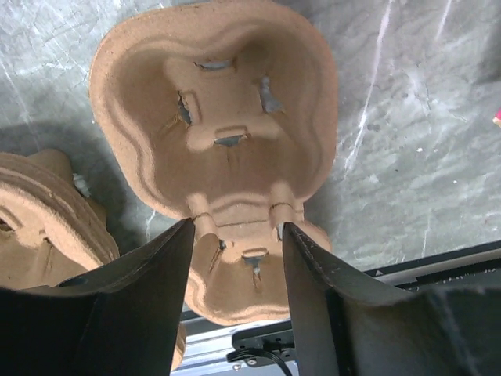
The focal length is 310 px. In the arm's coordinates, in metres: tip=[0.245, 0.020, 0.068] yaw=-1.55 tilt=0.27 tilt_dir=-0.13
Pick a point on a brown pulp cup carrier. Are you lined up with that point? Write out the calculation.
Brown pulp cup carrier: pixel (214, 93)
Going straight down, the gripper lands at: (237, 200)
Gap right in the image ≈ -0.012 m
Gap up in the image ≈ 0.046 m
Image right, in the arm's axes = (cos(yaw), sin(yaw)) = (cos(-1.55), sin(-1.55)) = (0.021, -1.000)
Image up, in the arm's axes = (-sin(yaw), cos(yaw)) = (1.000, 0.021)
Move = gap right × image right + gap up × image up = -0.012 × (0.021, -1.000) + 0.046 × (1.000, 0.021) = (0.046, 0.013) m
Goal = tip + move = (0.245, 0.020) + (0.046, 0.013) = (0.291, 0.033) m
Length of the move = √(0.046² + 0.013²) = 0.048 m
Lined up (within 0.02 m)? 0.048 ≥ 0.02, so no
